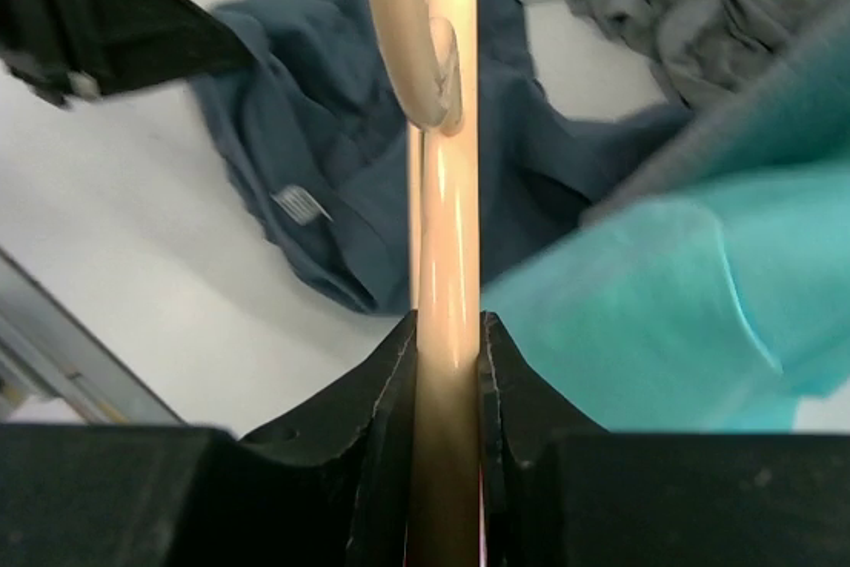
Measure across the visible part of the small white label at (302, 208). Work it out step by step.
Actual span ≈ 2.6 cm
Opposite edges: (283, 189), (314, 220)
Apparent span = √((314 - 283)² + (220 - 189)²) = 44 px
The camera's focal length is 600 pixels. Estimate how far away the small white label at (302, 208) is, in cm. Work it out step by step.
Depth = focal length · actual span / apparent span = 600 · 2.6 / 44 = 35.5 cm
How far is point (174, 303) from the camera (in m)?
0.43
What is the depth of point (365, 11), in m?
0.41
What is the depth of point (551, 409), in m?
0.09
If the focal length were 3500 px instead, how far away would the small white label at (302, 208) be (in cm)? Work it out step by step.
Depth = focal length · actual span / apparent span = 3500 · 2.6 / 44 = 206.8 cm
